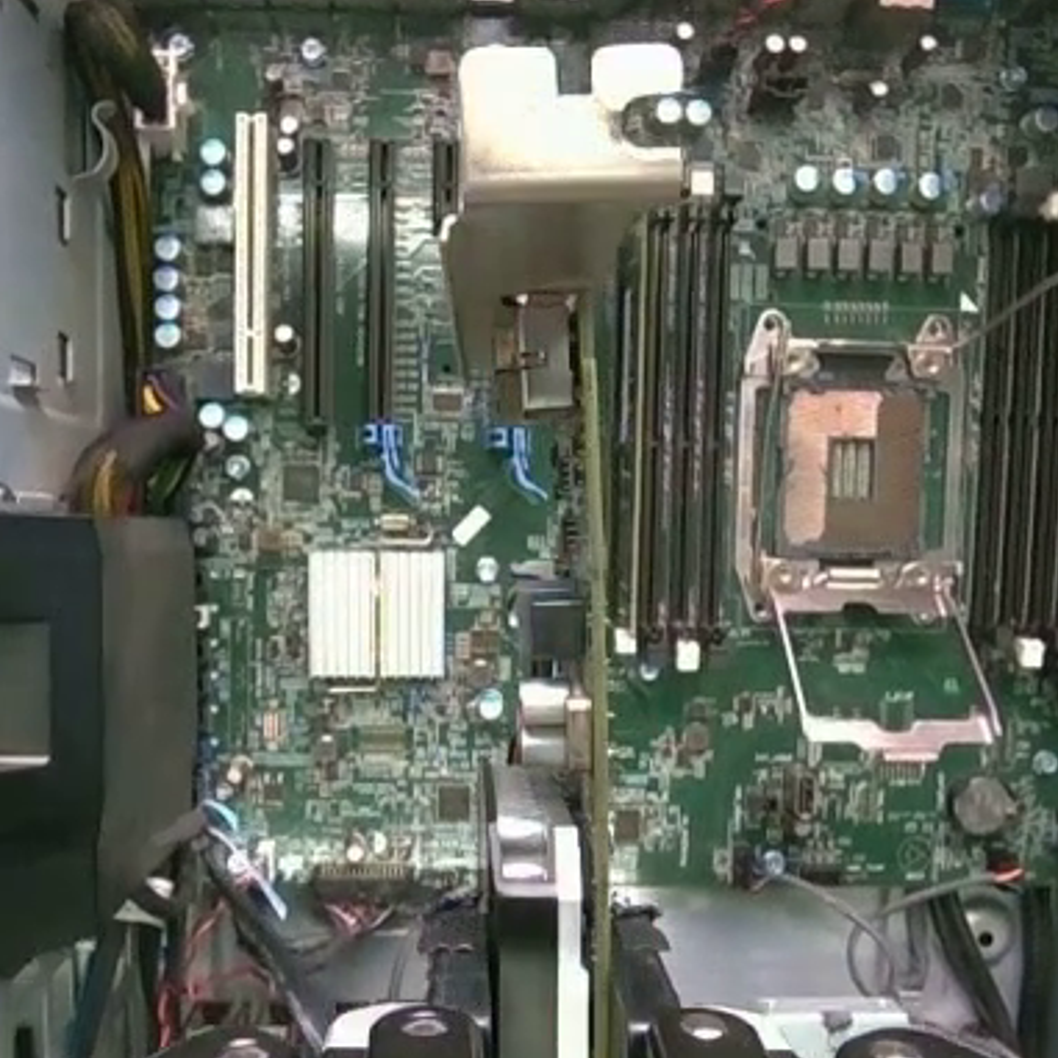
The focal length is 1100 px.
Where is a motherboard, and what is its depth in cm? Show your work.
Pixel: (842, 373)
Edge pixels: (641, 14), (646, 883)
Apparent size = √((646 − 641)² + (883 − 14)²) = 869 px
Actual size ≈ 28.8 cm
Distance = focal length × actual size / apparent size = 1100 × 28.8 / 869 = 36.5 cm
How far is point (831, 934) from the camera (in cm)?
38.7
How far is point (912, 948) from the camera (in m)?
0.40
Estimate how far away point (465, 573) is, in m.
0.36
